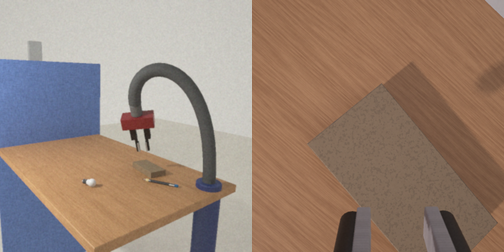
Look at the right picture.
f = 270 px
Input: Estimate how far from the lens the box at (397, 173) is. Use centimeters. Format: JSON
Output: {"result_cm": 19.5}
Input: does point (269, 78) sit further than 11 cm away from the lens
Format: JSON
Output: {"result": true}
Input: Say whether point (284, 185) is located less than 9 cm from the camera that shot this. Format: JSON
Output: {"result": false}
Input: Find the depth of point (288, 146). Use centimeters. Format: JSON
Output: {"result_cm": 20.8}
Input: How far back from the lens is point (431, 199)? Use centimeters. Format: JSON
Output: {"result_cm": 19.8}
